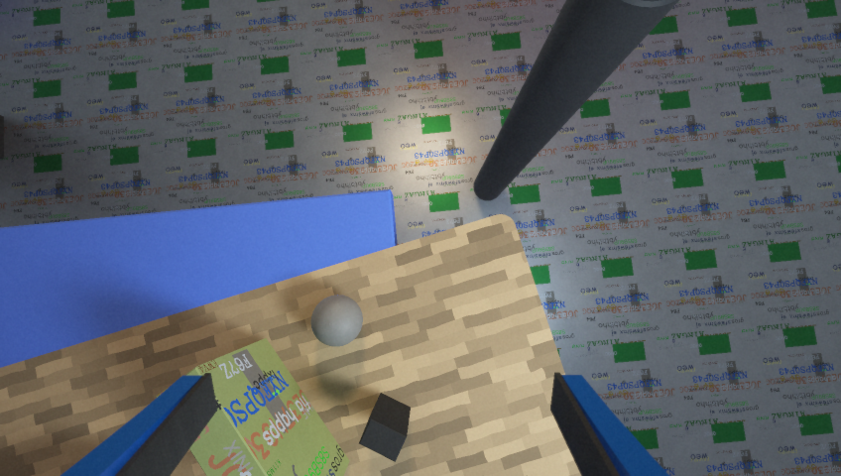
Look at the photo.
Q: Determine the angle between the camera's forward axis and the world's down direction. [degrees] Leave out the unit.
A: 5
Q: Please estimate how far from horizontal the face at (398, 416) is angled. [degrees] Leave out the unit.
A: 90
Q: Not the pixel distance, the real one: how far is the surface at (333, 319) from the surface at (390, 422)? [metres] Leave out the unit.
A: 0.082
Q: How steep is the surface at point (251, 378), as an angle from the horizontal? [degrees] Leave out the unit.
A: 90
